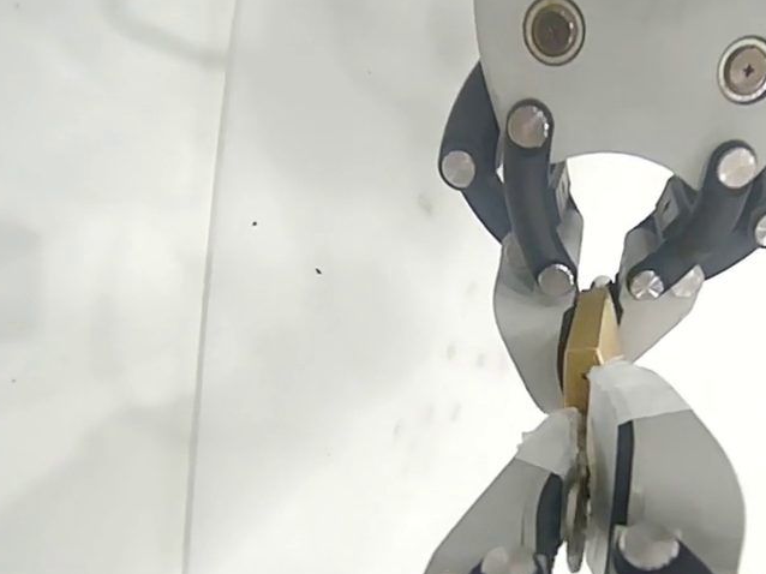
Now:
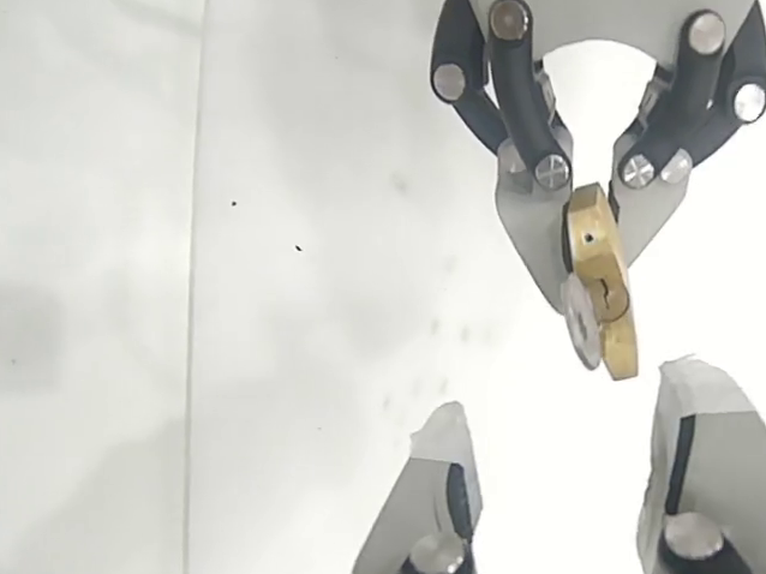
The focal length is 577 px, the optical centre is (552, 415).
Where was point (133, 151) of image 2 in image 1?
[149, 163]
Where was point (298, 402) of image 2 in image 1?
[307, 429]
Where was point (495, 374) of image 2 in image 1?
[507, 401]
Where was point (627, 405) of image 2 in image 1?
hidden
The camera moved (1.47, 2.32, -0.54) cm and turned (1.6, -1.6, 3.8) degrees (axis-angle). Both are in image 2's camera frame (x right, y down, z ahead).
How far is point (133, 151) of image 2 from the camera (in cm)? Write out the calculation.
In image 1: (149, 163)
Lens distortion: too large to triangulate
Depth ~ 18.9 cm
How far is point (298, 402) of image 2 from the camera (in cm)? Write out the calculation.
In image 1: (307, 429)
Lens distortion: small
Corrected for the turn = (307, 429) rotated by (-1.6, 1.6, -3.8) degrees = (327, 460)
Disparity in y = 460 - 402 = 58 px
Pixels from centre = 460 - 415 = 45 px
Depth = (focal length * move down - pixels from centre * move ahead) / disparity = (577 * 2.32 - 45 * (-0.54)) / 58 = (1338.64 - (-24.3)) / 58 = 1362.94 / 58 = 23.5 cm
